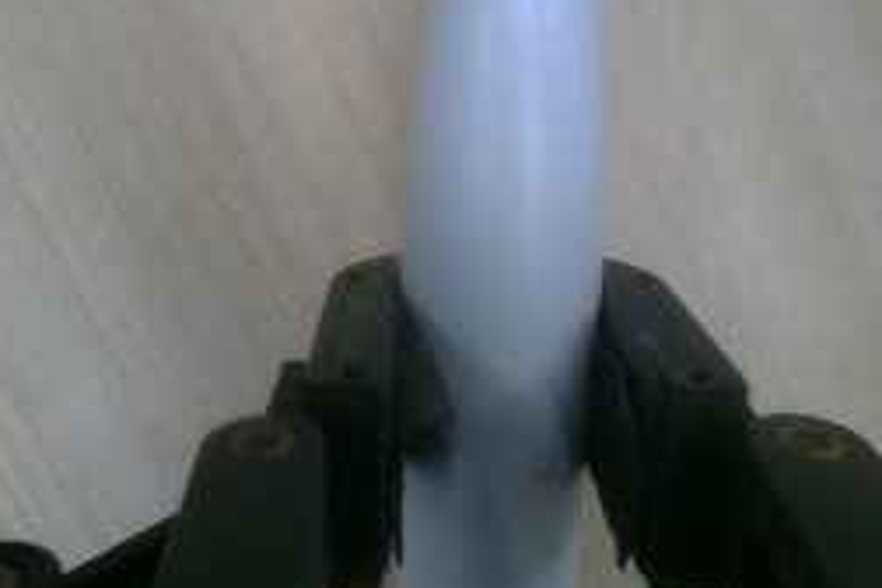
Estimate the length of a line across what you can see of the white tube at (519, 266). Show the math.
True size ≈ 2.3 cm
Endpoints: (403, 262), (599, 270)
Size in the image = √((599 − 403)² + (270 − 262)²) = 196 px
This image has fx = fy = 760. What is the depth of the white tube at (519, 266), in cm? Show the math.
Depth = focal length × true size / size in the image = 760 × 2.3 / 196 = 8.9 cm
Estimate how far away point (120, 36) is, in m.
0.120
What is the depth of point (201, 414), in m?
0.130
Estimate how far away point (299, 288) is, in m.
0.127
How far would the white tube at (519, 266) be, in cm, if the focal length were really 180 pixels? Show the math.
Depth = focal length × true size / size in the image = 180 × 2.3 / 196 = 2.1 cm
